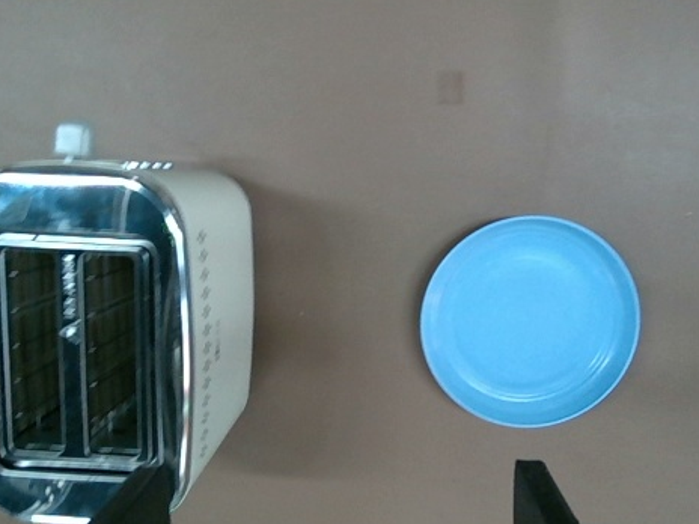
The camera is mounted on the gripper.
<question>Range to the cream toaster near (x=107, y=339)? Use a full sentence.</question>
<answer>In this image, the depth of the cream toaster near (x=107, y=339) is roughly 0.413 metres.</answer>
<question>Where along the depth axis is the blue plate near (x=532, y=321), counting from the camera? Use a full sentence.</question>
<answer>In this image, the depth of the blue plate near (x=532, y=321) is roughly 0.539 metres.</answer>
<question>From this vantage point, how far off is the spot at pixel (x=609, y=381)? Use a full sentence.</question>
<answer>The camera's distance to the spot at pixel (x=609, y=381) comes out to 0.529 metres.</answer>
